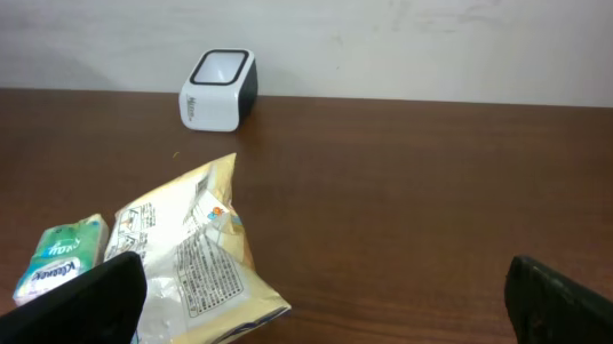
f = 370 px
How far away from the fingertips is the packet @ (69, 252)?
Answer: Roughly 305 mm.
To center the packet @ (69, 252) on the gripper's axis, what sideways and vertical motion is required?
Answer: 213 mm left / 143 mm down.
